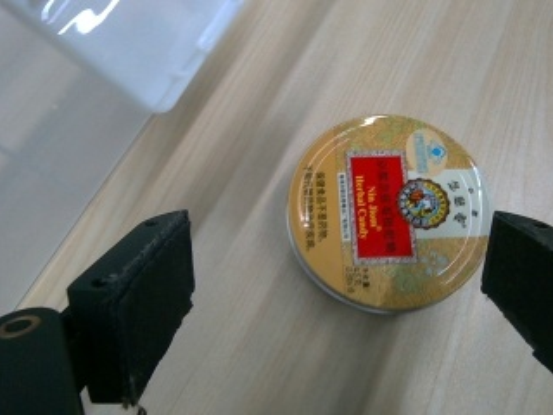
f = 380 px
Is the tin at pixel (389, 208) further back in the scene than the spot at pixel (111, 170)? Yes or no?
No.

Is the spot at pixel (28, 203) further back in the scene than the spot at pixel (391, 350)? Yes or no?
Yes.

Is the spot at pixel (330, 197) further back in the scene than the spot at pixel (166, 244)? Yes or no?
Yes.

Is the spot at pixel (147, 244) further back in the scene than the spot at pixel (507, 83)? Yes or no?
No.

